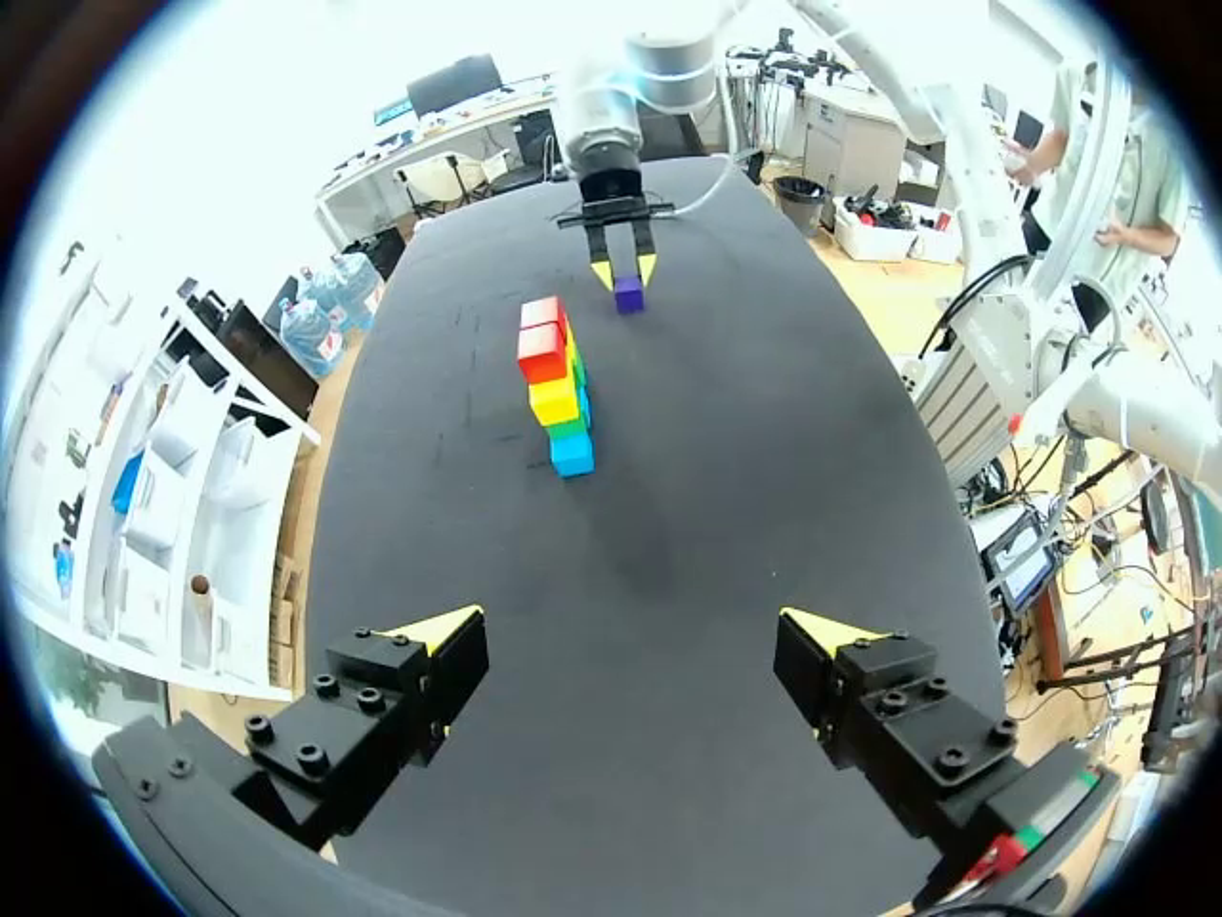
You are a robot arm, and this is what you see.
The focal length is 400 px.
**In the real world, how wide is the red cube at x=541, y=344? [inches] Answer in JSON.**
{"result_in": 1.3}

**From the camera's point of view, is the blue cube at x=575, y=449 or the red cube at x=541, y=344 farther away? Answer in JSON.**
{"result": "blue cube"}

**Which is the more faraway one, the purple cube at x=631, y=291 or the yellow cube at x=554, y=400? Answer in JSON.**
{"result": "purple cube"}

